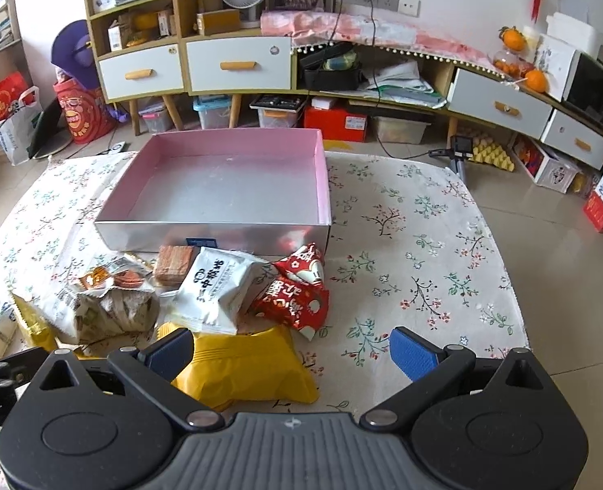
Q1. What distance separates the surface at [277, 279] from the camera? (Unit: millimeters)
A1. It's about 249 mm away.

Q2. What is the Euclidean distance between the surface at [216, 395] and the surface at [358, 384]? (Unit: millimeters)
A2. Best guess: 120 mm.

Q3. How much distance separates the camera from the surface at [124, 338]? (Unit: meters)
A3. The depth is 0.24 m.

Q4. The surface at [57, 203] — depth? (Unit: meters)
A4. The camera is 0.37 m from the surface at [57, 203].

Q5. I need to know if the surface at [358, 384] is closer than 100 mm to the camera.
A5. No.

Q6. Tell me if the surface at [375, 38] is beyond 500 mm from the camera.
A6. Yes.

